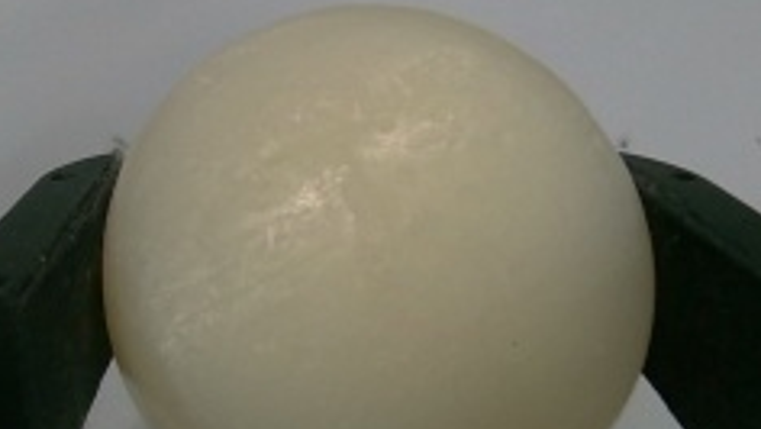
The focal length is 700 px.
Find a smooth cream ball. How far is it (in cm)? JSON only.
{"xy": [378, 253], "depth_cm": 7.3}
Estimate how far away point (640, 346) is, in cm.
7.9
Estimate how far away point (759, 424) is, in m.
0.071
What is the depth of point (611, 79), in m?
0.198
